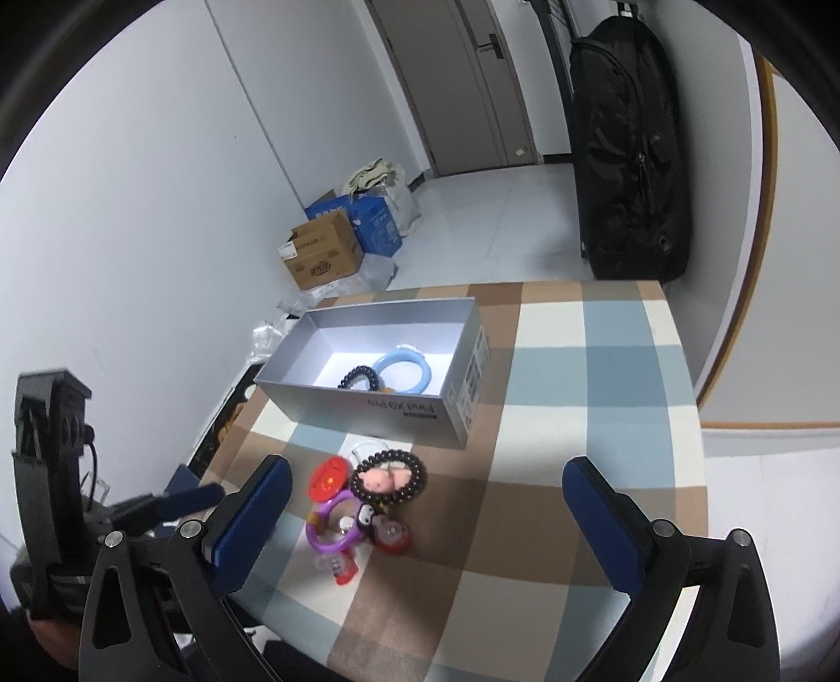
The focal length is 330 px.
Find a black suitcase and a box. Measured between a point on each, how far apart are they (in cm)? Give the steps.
Black suitcase: pixel (634, 209), depth: about 33.6 cm
Box: pixel (331, 342), depth: about 34.2 cm
Difference in the image plane: about 42.6 cm
Depth difference = 34.2 - 33.6 = 0.6 cm
Straight-line distance = sqrt(difference in the image plane^2 + depth difference^2) = sqrt(42.6^2 + 0.6^2) = 42.6 cm
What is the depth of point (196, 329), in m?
0.875
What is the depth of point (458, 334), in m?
0.274
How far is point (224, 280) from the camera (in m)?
0.953
